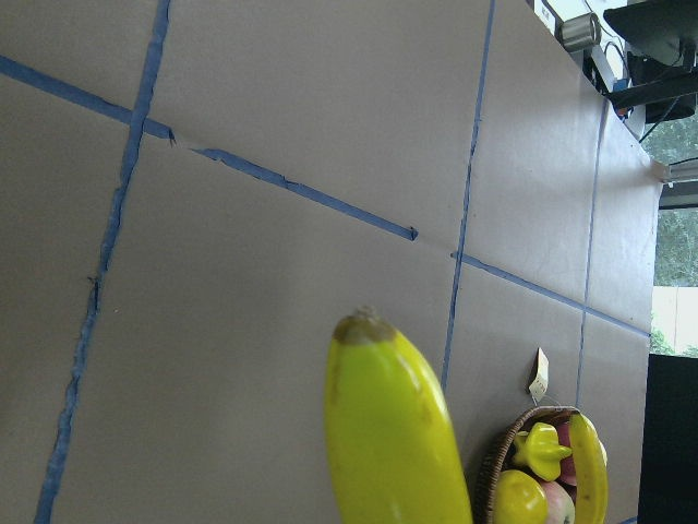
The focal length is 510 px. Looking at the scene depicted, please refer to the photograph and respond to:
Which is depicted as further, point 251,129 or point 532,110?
point 532,110

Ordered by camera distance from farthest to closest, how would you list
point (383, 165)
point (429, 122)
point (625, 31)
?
1. point (625, 31)
2. point (429, 122)
3. point (383, 165)

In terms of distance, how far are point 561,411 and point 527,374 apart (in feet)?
0.211

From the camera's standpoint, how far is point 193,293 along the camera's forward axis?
1.210 ft

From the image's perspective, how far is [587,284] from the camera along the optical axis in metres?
0.896

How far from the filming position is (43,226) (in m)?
0.300

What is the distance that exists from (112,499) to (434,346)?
35.7cm

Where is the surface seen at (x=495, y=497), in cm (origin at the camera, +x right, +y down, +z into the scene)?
(17.0, 27.1, 59.1)

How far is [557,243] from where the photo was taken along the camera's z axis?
811 mm

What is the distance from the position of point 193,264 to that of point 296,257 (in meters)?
0.095

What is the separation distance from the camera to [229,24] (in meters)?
0.390

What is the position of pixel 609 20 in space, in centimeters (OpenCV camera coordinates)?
(47.5, -44.8, 92.5)

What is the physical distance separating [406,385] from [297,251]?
313 mm

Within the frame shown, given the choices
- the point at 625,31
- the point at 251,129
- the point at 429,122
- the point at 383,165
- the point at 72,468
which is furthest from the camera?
the point at 625,31

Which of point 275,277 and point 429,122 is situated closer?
point 275,277

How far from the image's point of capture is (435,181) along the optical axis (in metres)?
0.577

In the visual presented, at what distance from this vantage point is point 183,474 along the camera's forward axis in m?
0.363

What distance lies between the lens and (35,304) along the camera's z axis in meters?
0.298

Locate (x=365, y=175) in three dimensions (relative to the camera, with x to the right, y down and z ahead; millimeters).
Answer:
(16, -88, 497)

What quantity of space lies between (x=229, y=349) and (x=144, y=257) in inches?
3.80

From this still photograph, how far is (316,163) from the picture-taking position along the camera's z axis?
0.452 m

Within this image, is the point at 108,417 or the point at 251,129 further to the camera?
the point at 251,129

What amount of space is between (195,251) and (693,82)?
3.627 feet
